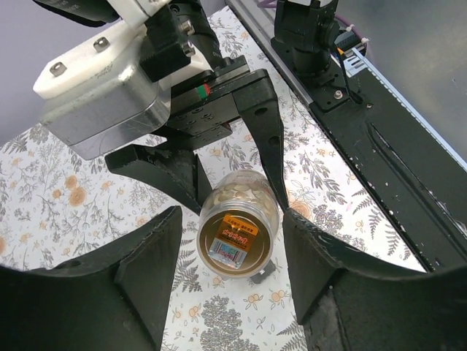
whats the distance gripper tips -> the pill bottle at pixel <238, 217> I'd put it at 0.7 centimeters.
